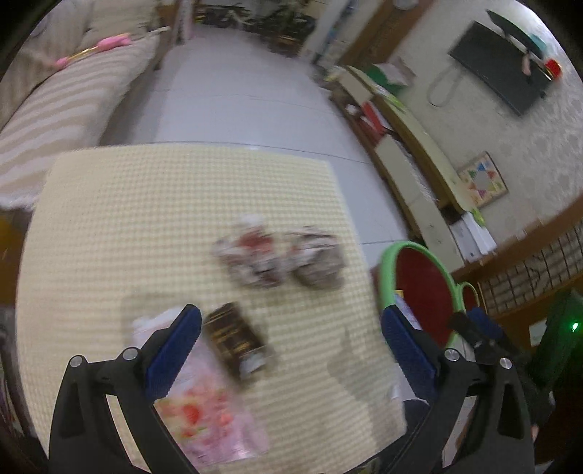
How far are the counter @ (109,218) and the dark wrapper @ (235,334) from each other, in inches? Round it. Just the number.
Answer: 9
How much distance separates the camera from the counter @ (109,218), in inches? Round it. Just the number.
Answer: 9
distance from camera to the pink packet @ (204,408), in inches? Round it. Just the number.
Answer: 6
How much farther into the scene does the point at (369,271) lie than the dark wrapper @ (235,334), in inches? Round it. Just the number.
Answer: 6
I need the actual distance from the point at (352,85) to the pink packet @ (204,408), not the on-screen one. Report lengths in inches. Round it. Just the number.
Answer: 79
How far is the point at (295,52) away from the point at (273,117), in inches? Round it. Just the number.
Answer: 76
Distance of the point at (138,107) relative to the point at (384,145), in inches? Round it. Just the number.
Answer: 60
Along the viewing direction, how far away is the point at (352,85), in inches? Round it. Just the number.
Answer: 56
